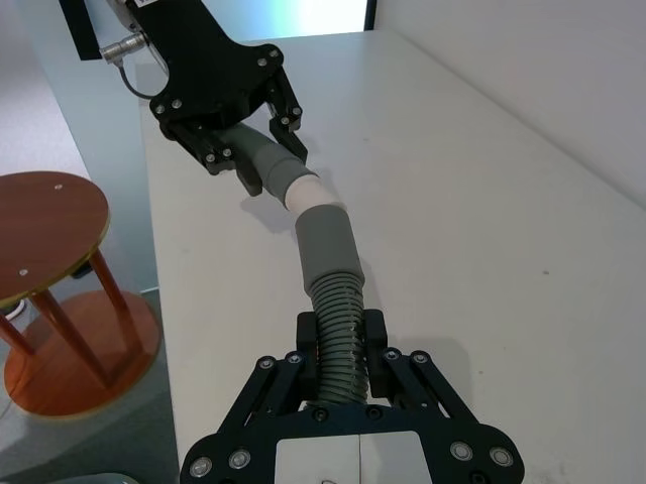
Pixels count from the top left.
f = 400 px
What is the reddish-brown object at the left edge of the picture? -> A round stool
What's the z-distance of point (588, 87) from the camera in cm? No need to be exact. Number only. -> 47
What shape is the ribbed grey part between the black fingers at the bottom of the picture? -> It is cylindrical, with ridges running around it.
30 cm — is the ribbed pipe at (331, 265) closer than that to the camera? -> Yes.
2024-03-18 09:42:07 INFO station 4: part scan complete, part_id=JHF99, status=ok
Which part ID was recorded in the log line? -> The recorded part ID was JHF99.
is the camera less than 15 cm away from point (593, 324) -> No.
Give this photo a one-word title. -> Grip
